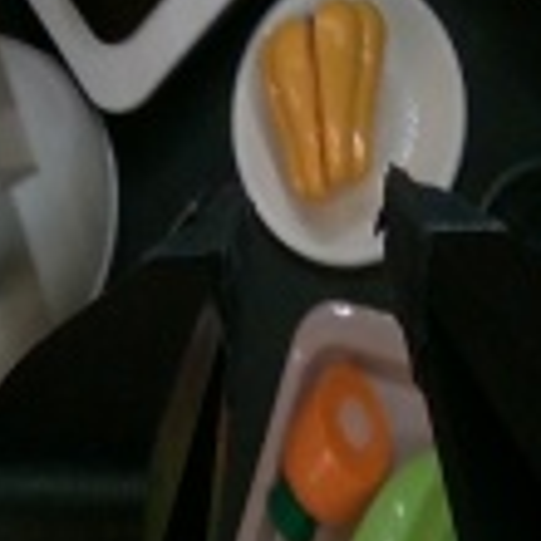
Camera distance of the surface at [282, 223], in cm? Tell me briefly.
That's 35.3 centimetres.
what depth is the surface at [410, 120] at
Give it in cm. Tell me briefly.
Around 35.0 centimetres.
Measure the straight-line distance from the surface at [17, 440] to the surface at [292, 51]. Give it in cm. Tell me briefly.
It comes to 27.7 centimetres.
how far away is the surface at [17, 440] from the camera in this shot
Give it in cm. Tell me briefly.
7.7 centimetres or so.
